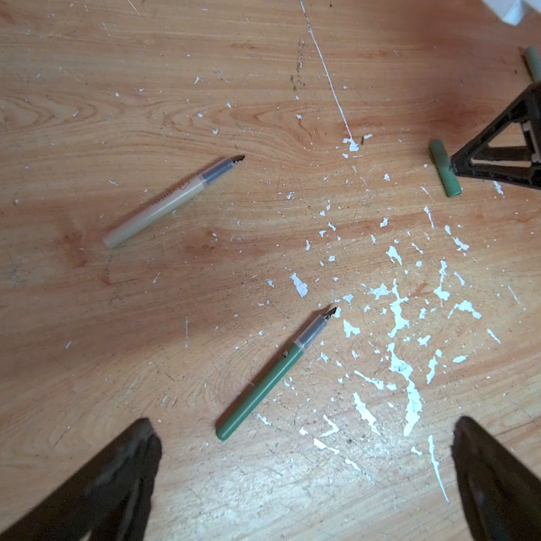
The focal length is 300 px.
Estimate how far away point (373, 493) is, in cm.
23.7
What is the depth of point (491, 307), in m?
0.303
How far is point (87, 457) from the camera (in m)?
0.193
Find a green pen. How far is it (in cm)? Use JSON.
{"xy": [307, 336], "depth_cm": 23.8}
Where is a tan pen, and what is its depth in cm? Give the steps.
Position in the image: (193, 186)
Edges: (105, 244), (237, 155)
Size in the image = √((237 - 105)² + (244 - 155)²) = 159 px
Actual size ≈ 11.9 cm
Distance = focal length × actual size / size in the image = 300 × 11.9 / 159 = 22.5 cm
